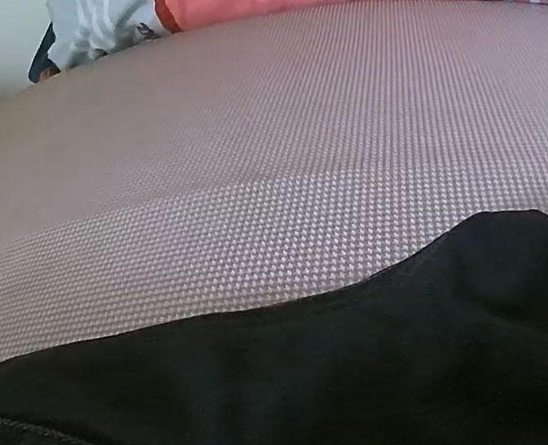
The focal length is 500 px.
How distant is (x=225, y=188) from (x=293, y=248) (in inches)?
2.21

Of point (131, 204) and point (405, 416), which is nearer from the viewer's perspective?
point (405, 416)

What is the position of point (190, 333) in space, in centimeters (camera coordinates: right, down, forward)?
(-2.5, 3.2, 14.5)

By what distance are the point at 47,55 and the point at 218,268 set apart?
18.07 inches

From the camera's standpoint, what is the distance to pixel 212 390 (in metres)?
0.13

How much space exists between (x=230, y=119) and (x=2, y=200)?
163mm

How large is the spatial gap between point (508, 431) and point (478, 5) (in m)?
0.37

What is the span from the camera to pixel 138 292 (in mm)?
192

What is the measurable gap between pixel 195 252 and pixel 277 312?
0.07 metres

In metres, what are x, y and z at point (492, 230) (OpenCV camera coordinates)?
(0.062, 0.001, 0.134)

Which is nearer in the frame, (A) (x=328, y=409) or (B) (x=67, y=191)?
(A) (x=328, y=409)

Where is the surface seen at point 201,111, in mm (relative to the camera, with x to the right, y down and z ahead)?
(-46, -68, 300)

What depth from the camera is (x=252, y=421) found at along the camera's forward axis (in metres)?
0.12

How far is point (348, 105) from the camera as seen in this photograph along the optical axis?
26.1cm

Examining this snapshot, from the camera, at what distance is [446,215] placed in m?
0.18

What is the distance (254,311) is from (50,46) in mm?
497

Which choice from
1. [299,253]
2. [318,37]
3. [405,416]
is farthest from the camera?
[318,37]

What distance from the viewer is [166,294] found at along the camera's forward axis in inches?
7.34

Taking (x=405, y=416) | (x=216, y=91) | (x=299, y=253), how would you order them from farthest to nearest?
(x=216, y=91), (x=299, y=253), (x=405, y=416)

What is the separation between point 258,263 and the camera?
0.18m

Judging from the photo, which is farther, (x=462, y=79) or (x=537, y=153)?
(x=462, y=79)

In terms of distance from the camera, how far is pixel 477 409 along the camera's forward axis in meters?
0.11

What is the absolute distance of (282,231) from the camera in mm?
196
